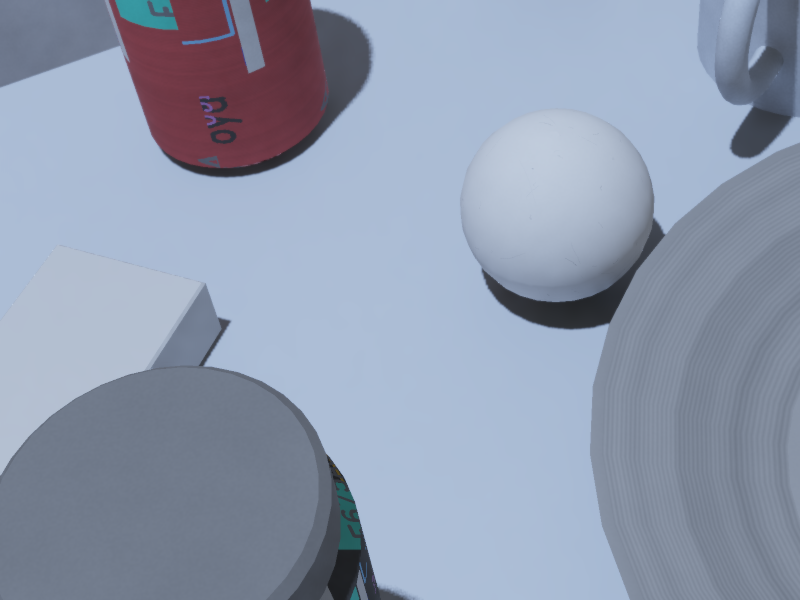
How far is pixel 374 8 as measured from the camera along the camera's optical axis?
51.0 cm

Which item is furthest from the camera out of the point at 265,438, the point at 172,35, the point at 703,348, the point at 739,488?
the point at 172,35

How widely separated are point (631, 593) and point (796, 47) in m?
0.20

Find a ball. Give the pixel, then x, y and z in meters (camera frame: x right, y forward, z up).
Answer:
(557,205), at (0.043, 0.365, 0.026)

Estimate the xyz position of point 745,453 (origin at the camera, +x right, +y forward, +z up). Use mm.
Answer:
(92, 356, -41)

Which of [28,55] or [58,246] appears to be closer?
[58,246]

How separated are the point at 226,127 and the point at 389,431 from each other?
122 mm

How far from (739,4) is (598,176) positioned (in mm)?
68

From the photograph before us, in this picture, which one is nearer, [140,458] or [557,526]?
[140,458]

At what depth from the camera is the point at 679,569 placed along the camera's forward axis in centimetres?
32.5

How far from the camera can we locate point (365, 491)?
0.37 m

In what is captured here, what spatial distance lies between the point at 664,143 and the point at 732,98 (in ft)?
0.13

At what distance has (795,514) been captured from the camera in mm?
346

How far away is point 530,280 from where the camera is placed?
0.38 m

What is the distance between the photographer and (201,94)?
0.43 metres

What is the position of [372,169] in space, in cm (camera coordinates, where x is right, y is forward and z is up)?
(-0.9, 45.3, 4.4)

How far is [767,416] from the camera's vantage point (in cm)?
36.4

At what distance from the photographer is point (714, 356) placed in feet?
1.22
